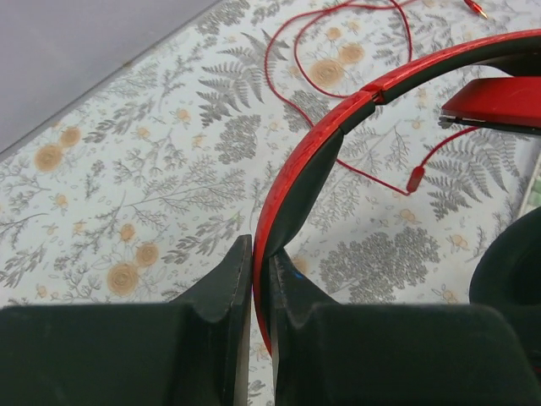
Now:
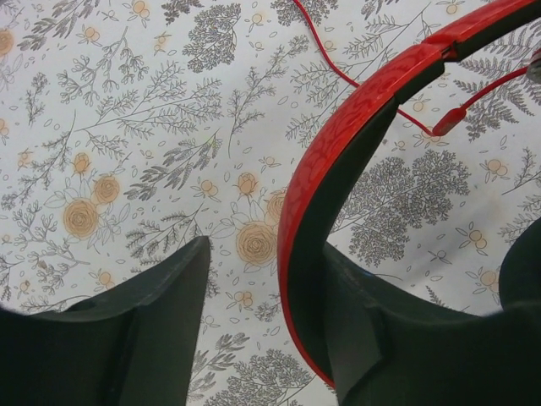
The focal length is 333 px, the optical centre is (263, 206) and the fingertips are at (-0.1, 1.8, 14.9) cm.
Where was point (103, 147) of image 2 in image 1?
[146, 220]
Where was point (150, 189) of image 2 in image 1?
[184, 254]
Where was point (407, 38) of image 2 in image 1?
[385, 144]
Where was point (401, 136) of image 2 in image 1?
[385, 215]
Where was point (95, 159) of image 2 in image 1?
[139, 229]
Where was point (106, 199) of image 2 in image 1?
[146, 262]
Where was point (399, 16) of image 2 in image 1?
[378, 128]
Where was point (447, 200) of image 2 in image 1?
[423, 266]
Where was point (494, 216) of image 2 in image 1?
[460, 279]
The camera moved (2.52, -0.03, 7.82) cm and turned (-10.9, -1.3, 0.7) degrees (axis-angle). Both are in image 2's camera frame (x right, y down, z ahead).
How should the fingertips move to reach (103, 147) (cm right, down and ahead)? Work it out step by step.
In image 1: (146, 220)
Lens distortion: small
With the camera's turn undone = (146, 220) rotated by (10.9, 1.3, -0.7) degrees = (153, 158)
Parallax in x = 153 − 103 = 50 px
Pixels from centre = 153 − 263 = -110 px
Depth = (focal length × move right − pixels from centre × move ahead) ÷ parallax = (333 × 2.52 − (-110) × 7.82) ÷ 50 = (839.16 − (-860.2)) ÷ 50 = 1699.36 ÷ 50 = 34.0 cm
Right of the camera ≈ -16.5 cm
Down from the camera ≈ -6.0 cm
From the fingertips = (right, down, depth) − fingertips = (-16.5, -6.0, 34.0) − (-0.1, 1.8, 14.9) = (-16.4, -7.8, 19.1) cm
Between the fingers? no
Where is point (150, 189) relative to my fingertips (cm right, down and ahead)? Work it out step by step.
In image 1: (184, 254)
Lens distortion: small
With the camera's turn undone = (184, 254) rotated by (10.9, 1.3, -0.7) degrees = (193, 191)
Parallax in x = 193 − 150 = 43 px
Pixels from centre = 193 − 263 = -70 px
Depth = (focal length × move right − pixels from centre × move ahead) ÷ parallax = (333 × 2.52 − (-70) × 7.82) ÷ 43 = (839.16 − (-547.4)) ÷ 43 = 1386.56 ÷ 43 = 32.2 cm
Right of the camera = (x − centre x) × depth ÷ focal length = (150 − 263) × 32.2 ÷ 333 = -10.9 cm
Down from the camera = (y − centre y) × depth ÷ focal length = (189 − 206) × 32.2 ÷ 333 = -1.6 cm
From the fingertips = (right, down, depth) − fingertips = (-10.9, -1.6, 32.2) − (-0.1, 1.8, 14.9) = (-10.8, -3.4, 17.3) cm
Between the fingers? no
